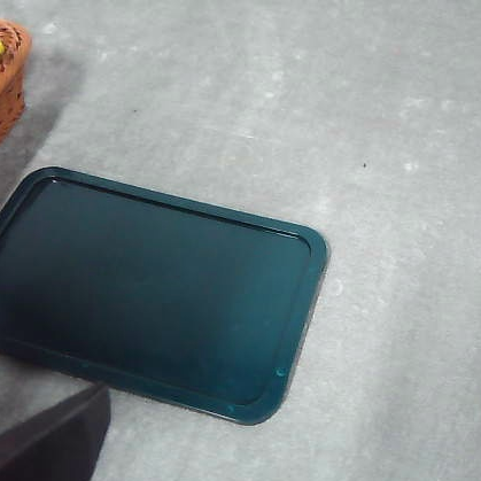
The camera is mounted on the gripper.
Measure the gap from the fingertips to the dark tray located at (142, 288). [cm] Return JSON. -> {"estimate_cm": 30.2}
